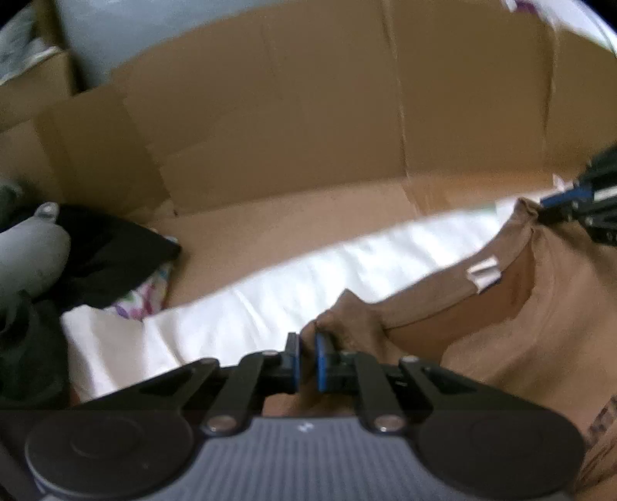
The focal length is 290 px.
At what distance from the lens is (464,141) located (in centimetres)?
27.3

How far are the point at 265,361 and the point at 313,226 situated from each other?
20.6 cm

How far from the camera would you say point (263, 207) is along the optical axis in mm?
325

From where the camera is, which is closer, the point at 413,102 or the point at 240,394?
the point at 240,394

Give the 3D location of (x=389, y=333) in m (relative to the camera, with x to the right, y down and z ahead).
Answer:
(0.052, 0.039, 0.168)

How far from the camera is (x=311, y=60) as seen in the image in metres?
0.22

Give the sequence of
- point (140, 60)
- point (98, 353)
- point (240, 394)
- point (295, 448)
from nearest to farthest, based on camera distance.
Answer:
point (295, 448) → point (240, 394) → point (98, 353) → point (140, 60)

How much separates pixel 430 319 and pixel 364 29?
0.867ft

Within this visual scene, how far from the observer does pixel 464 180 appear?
29.2 cm

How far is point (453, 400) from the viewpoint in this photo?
62 mm

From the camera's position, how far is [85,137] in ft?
0.78

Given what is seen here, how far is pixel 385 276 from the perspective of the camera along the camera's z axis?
0.20 meters

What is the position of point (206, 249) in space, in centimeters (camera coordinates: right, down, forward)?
(-10.8, -2.2, 29.5)

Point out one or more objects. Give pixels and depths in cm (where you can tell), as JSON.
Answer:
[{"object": "cardboard wall", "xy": [309, 116], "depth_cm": 26.8}, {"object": "brown shirt", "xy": [482, 347]}]

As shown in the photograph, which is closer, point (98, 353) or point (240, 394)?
point (240, 394)

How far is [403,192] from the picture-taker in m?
0.29

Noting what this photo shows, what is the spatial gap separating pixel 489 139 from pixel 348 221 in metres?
0.21

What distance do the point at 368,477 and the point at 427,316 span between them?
0.14 meters
